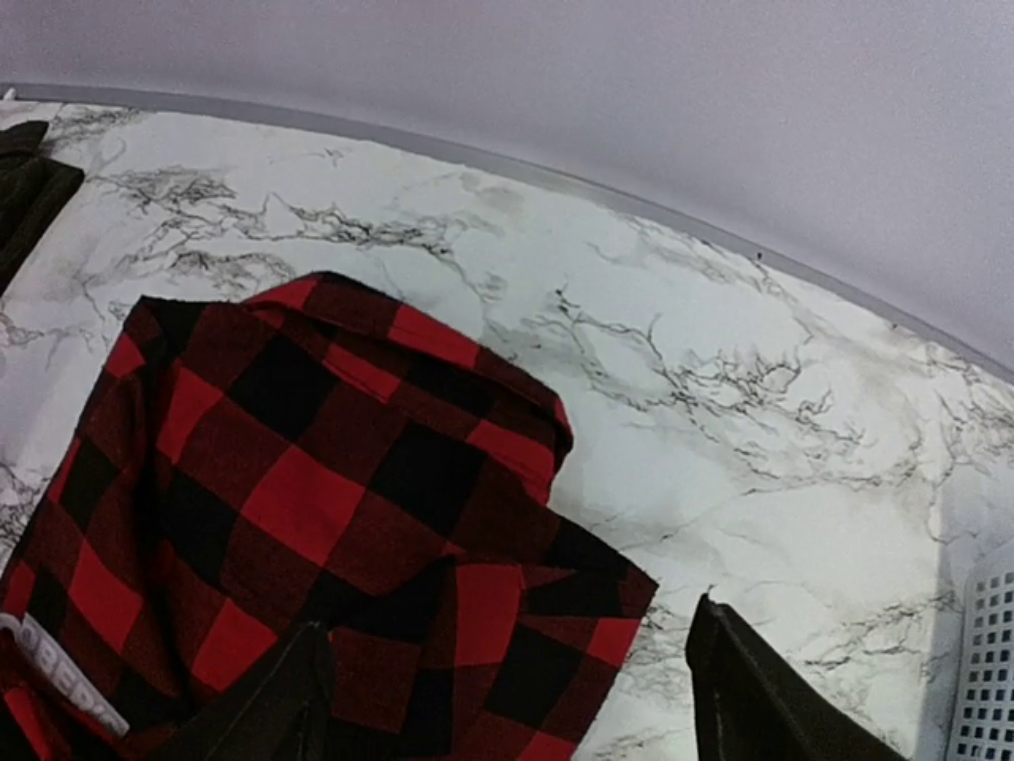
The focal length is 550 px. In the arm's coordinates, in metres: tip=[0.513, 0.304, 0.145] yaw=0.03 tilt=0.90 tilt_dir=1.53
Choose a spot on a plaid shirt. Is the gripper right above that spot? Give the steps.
Plaid shirt: at (301, 452)
Going straight down, the gripper lands at: (473, 636)
Gap right in the image: about -0.073 m
Gap up in the image: about 0.073 m
Image right, in the arm's axes = (cos(yaw), sin(yaw)) = (cos(0.03), sin(0.03)) = (1.000, 0.030)
Image up, in the arm's axes = (-sin(yaw), cos(yaw)) = (-0.030, 1.000)
Move = gap right * image right + gap up * image up = -0.073 * (1.000, 0.030) + 0.073 * (-0.030, 1.000) = (-0.075, 0.071) m
Goal = tip + move = (0.513, 0.304) + (-0.075, 0.071) = (0.438, 0.375) m
Distance to move = sqrt((-0.075)^2 + 0.071^2) = 0.103 m
Lined up (within 0.02 m)? 0.103 >= 0.02, so no
